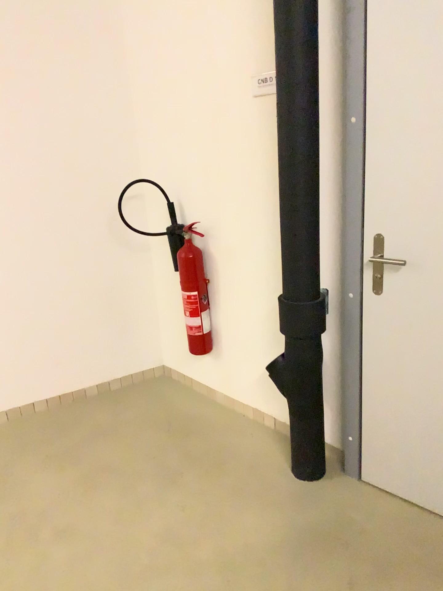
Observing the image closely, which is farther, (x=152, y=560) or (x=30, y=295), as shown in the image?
(x=30, y=295)

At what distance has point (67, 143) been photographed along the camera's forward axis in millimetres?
2654

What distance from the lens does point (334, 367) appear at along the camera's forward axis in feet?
7.11

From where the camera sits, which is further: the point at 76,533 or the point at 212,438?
the point at 212,438

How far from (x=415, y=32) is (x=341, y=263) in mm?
841

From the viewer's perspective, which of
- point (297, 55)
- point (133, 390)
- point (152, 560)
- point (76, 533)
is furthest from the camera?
point (133, 390)

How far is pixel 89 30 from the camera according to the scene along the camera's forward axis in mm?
2584

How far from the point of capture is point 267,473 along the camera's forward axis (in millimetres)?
2211

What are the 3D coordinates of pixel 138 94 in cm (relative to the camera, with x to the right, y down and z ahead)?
(-45, -105, 266)

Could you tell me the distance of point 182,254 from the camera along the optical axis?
2551 millimetres

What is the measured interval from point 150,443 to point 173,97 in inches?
69.8

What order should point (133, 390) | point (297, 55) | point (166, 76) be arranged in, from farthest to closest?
point (133, 390), point (166, 76), point (297, 55)

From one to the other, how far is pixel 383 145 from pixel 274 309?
3.06 feet

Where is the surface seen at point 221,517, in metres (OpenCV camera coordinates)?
(0.00, 0.92, 1.98)

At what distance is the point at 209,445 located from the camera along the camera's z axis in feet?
8.05

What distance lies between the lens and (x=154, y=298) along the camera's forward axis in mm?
3049

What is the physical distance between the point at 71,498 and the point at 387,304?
1583 mm

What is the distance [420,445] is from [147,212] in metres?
1.90

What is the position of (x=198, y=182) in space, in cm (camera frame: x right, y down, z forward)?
(-11, -55, 252)

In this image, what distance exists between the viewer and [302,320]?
1.93m

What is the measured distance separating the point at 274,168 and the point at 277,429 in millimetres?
1306

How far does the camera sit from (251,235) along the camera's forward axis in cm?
234
